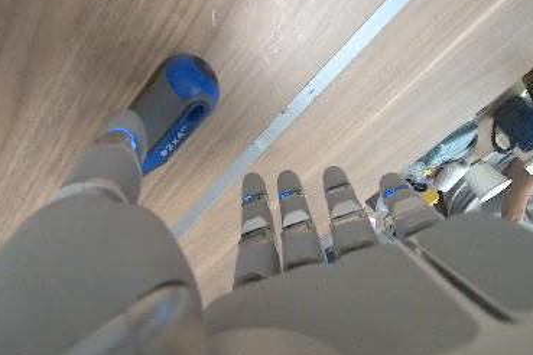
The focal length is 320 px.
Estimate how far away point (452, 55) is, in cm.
28.1
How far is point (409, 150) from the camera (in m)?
0.388
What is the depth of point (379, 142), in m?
0.343
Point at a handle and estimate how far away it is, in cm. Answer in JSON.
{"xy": [169, 120], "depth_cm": 16.6}
